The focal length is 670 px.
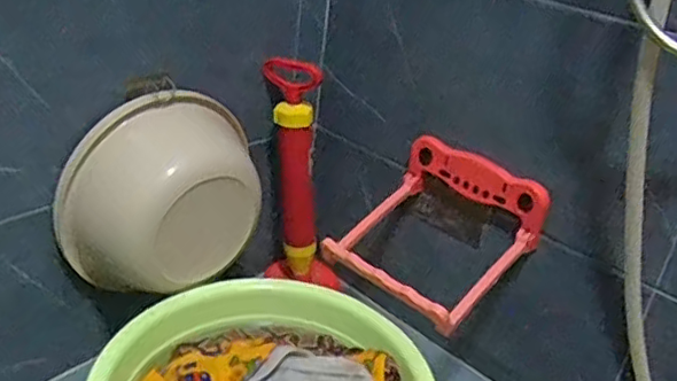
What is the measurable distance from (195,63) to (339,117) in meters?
0.284

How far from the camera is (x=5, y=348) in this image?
2.950 ft

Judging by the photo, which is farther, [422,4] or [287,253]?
[287,253]

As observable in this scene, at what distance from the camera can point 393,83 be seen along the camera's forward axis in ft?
3.506

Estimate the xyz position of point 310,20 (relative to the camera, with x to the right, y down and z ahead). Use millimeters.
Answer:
(-45, -274, 1074)

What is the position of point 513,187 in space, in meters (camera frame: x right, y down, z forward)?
(0.241, -0.004, 0.918)

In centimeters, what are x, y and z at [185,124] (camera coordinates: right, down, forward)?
(-20.4, -8.8, 88.9)

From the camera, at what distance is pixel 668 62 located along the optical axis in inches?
27.00

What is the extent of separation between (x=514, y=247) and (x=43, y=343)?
676 millimetres

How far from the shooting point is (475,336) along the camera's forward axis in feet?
3.520

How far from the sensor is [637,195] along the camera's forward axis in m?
0.810

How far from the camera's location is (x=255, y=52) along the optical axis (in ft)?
3.412

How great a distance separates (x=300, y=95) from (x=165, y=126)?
0.243 metres

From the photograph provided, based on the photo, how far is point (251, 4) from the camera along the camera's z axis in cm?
99.9

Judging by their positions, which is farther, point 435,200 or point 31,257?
point 435,200

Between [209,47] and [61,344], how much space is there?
0.480 m

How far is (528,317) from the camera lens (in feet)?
3.289

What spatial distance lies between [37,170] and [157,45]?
23.2 cm

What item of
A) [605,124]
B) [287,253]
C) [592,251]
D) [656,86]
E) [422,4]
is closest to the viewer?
[656,86]

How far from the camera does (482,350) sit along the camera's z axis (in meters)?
1.074

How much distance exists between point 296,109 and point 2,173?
1.400 feet

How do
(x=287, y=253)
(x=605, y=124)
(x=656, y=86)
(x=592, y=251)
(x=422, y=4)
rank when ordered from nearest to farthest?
1. (x=656, y=86)
2. (x=605, y=124)
3. (x=592, y=251)
4. (x=422, y=4)
5. (x=287, y=253)

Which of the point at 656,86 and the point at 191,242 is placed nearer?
the point at 656,86
